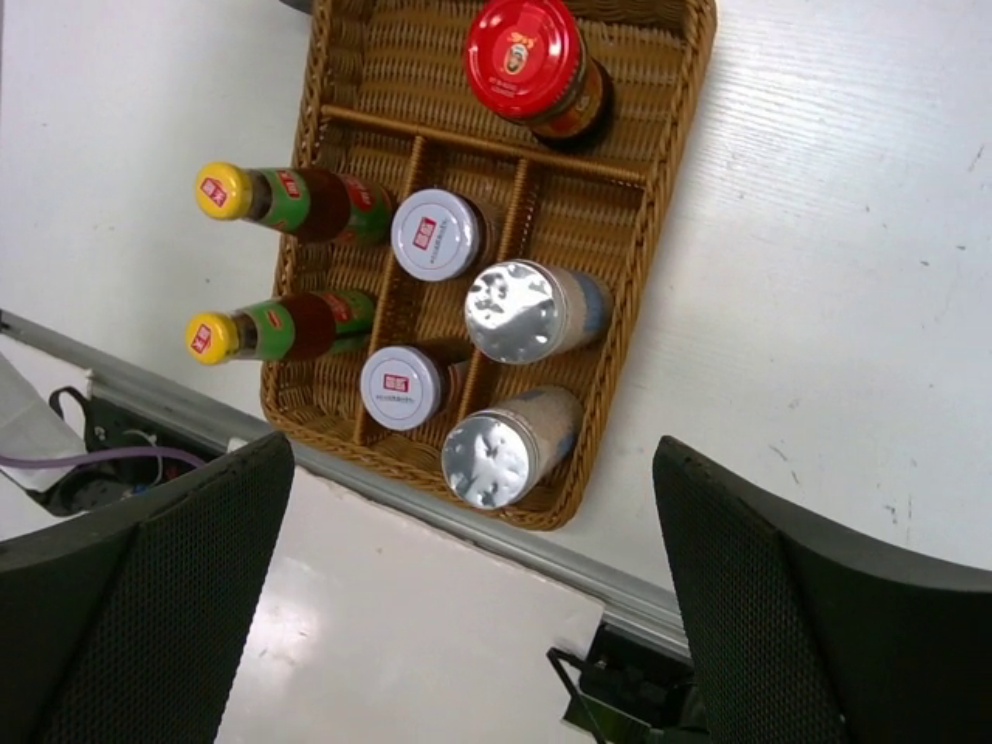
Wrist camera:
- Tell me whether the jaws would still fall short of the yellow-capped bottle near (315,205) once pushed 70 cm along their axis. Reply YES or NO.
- NO
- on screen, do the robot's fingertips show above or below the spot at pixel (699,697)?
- above
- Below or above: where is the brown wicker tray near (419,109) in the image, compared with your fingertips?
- above
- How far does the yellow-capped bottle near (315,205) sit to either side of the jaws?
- left by 11.7 cm
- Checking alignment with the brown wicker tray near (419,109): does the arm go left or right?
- left
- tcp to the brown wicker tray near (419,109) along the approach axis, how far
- about 40.6 cm
